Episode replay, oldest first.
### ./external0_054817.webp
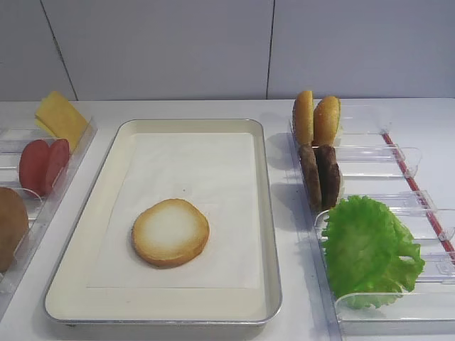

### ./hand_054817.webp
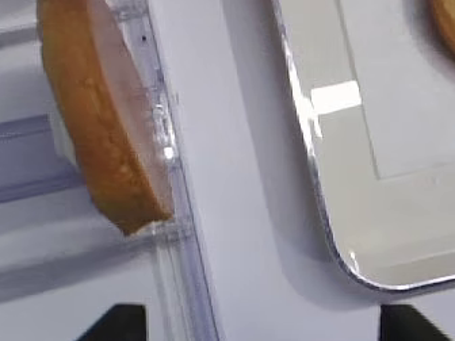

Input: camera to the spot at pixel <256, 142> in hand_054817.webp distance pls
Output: 12.2 inches
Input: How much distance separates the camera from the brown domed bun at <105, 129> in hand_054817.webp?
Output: 8.2 inches
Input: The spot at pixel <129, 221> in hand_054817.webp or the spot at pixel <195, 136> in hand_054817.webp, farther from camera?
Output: the spot at pixel <195, 136> in hand_054817.webp
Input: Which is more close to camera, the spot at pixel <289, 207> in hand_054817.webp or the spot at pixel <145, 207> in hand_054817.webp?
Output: the spot at pixel <145, 207> in hand_054817.webp
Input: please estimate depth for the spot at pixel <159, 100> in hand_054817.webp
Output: 12.1 inches
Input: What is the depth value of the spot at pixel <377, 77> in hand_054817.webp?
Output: 12.2 inches
